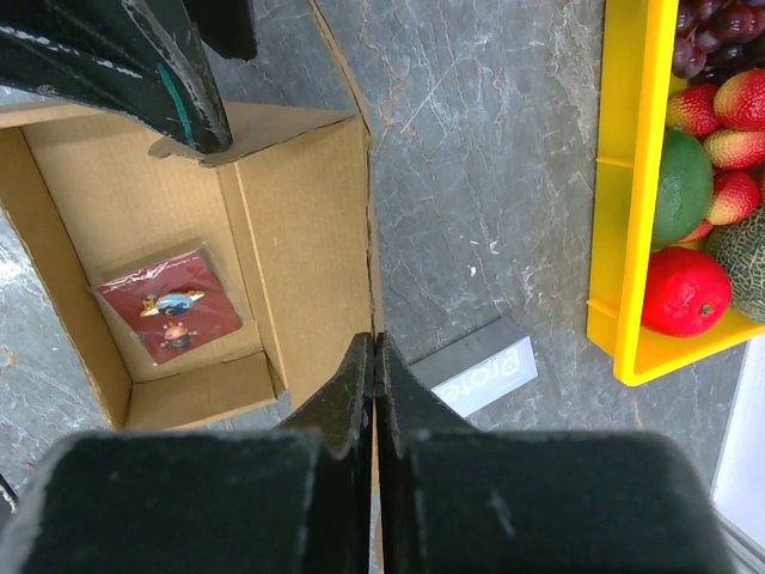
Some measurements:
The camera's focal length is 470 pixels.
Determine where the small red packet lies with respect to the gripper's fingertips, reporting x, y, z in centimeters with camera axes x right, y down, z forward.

-12.3, -1.0, 13.4

